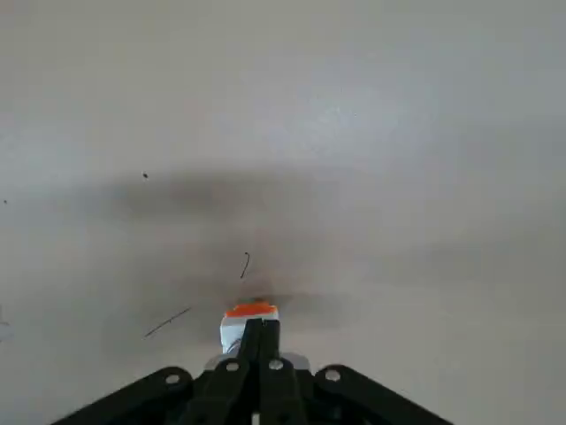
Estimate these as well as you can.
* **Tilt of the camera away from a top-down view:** 9 deg
